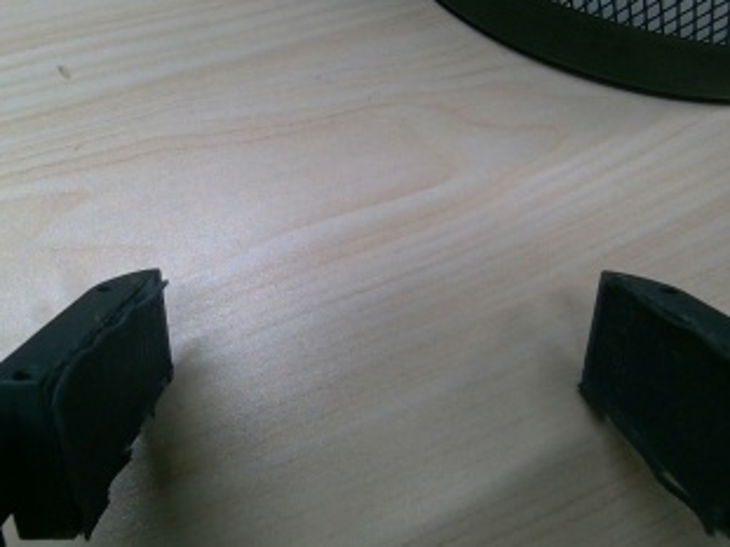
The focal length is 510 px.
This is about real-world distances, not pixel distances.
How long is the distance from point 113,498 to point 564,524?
3.20 inches

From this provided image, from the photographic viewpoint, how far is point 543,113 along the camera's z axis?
140 mm

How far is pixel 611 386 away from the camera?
0.087 metres

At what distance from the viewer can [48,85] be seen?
0.443ft

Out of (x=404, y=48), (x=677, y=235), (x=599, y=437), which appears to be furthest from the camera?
(x=404, y=48)

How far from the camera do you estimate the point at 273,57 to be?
0.476ft

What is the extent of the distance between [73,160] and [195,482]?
0.085m

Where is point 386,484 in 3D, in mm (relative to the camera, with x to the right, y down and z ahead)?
(4, 39, 94)

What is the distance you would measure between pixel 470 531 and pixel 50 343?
0.075 meters

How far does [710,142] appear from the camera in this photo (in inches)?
5.46

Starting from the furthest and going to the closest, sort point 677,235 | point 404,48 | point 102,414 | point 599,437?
point 404,48 → point 677,235 → point 599,437 → point 102,414

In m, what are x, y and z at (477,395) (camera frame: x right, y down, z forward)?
(0.022, 0.024, 0.103)

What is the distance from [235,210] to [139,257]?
0.024m

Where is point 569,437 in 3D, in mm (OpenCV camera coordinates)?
(39, 32, 100)

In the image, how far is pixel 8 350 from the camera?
10.0cm

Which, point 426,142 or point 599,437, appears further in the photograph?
point 426,142

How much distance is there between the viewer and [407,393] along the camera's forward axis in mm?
102

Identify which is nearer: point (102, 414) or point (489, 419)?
point (102, 414)

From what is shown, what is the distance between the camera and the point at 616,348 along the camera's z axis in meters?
0.086

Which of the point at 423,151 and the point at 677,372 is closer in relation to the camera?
the point at 677,372

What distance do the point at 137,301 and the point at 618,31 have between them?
0.431 ft

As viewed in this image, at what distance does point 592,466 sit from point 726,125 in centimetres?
10.3

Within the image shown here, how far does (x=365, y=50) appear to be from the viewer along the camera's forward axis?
0.148 m
